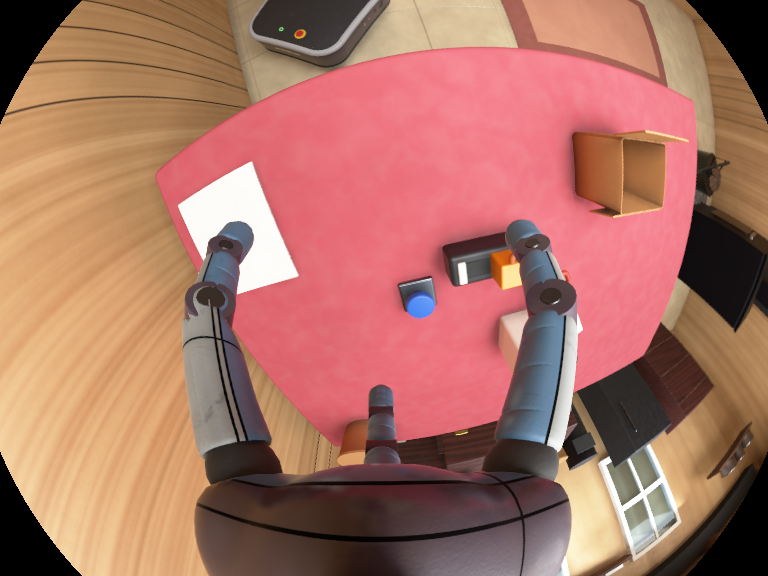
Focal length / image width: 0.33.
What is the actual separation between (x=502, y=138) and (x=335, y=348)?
54.8 centimetres

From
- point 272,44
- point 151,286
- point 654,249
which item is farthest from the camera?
point 272,44

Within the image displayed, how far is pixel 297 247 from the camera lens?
1.425ft

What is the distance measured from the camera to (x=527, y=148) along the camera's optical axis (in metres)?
0.339

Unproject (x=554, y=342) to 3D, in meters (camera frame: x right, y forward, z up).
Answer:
(0.045, 0.055, -0.014)

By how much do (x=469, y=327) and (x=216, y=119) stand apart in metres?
1.126

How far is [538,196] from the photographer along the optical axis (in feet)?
1.260

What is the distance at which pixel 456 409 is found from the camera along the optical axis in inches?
28.70

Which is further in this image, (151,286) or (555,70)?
(151,286)

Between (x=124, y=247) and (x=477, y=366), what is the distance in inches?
35.60

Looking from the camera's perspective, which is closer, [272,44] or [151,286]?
[151,286]

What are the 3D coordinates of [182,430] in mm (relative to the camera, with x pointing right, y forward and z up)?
(-455, 373, -322)

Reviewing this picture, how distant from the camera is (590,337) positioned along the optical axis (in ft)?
1.934

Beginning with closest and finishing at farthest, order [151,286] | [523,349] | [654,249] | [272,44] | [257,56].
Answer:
[523,349] < [151,286] < [654,249] < [272,44] < [257,56]

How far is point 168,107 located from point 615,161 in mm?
1087

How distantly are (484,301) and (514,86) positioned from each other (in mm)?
425

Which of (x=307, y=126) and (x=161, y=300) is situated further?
(x=161, y=300)

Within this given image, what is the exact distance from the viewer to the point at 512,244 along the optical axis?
0.105 meters

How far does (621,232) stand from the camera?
0.410 metres

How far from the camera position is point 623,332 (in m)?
0.596

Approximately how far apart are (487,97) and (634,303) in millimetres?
778

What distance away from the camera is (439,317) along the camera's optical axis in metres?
0.523

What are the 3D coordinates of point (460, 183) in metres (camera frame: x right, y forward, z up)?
(0.127, 0.379, 0.173)
